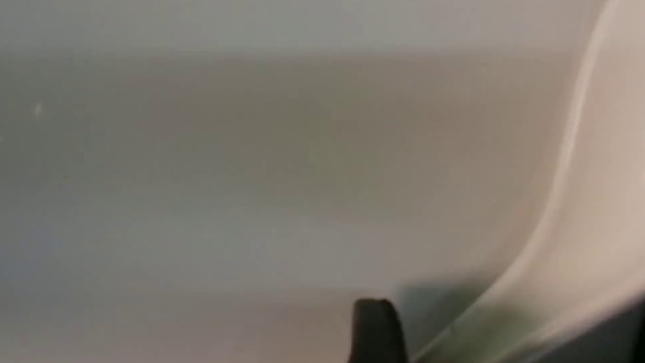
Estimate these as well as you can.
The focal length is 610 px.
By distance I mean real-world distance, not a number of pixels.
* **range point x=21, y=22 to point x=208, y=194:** 5 cm
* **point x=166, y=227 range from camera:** 13 cm
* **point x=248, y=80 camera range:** 12 cm
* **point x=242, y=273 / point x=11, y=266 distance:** 5 cm
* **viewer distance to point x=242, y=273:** 13 cm
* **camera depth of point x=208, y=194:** 13 cm
